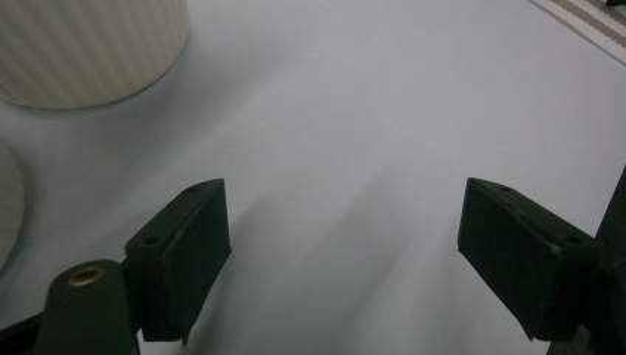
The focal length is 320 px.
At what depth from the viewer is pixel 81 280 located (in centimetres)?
6.0

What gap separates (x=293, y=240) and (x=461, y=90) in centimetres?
11.6

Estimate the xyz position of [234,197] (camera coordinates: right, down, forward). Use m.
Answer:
(-0.030, 0.008, 0.123)

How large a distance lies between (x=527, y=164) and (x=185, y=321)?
6.25 inches

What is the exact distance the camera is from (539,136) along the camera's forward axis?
0.16 m

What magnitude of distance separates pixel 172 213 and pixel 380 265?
79 mm

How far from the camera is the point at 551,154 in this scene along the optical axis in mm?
157

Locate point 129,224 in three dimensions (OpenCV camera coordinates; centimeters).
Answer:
(-6.5, 1.6, 11.3)

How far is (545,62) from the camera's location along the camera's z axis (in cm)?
18.4

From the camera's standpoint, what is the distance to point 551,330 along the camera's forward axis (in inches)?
2.66

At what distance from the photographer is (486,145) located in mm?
153

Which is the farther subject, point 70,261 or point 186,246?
point 70,261

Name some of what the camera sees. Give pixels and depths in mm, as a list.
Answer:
- ribbed mug wall (90, 51): 101 mm

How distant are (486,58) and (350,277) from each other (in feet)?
0.47

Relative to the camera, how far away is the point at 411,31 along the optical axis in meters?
0.18

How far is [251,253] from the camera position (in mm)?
116

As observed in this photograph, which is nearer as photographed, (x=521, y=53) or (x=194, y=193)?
(x=194, y=193)
